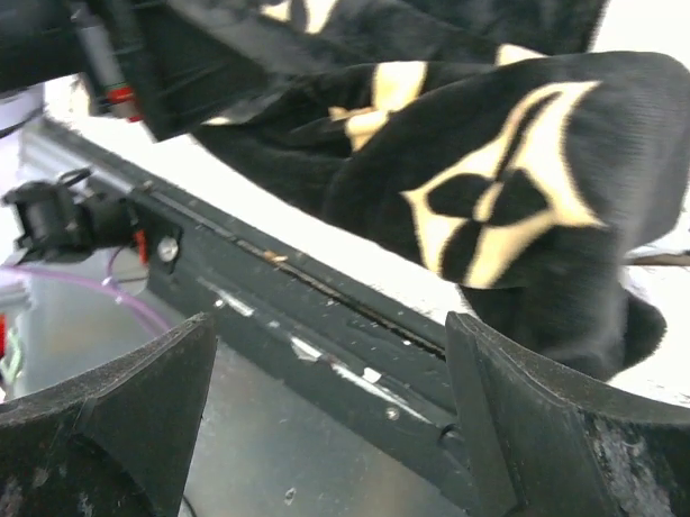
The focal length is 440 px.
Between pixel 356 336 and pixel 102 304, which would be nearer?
pixel 356 336

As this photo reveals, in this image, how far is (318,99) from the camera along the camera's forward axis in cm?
35.9

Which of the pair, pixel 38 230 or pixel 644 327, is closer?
pixel 644 327

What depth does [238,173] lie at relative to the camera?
48.0 cm

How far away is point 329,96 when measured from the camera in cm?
35.1

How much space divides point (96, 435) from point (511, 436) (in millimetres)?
80

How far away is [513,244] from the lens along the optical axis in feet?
0.705

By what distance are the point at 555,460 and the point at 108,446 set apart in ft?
0.262

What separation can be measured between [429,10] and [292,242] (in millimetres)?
245

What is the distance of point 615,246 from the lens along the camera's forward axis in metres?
0.195

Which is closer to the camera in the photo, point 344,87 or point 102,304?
point 344,87

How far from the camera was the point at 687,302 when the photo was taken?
294 mm

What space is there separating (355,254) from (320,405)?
0.174m

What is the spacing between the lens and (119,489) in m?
0.086

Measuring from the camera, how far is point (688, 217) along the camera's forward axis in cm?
28.5

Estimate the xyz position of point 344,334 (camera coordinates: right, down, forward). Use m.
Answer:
(0.000, 0.077, 0.447)

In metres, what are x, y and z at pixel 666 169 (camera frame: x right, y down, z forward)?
(0.156, -0.043, 0.210)

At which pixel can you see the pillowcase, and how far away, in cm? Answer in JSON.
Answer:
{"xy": [493, 193], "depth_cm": 23.0}
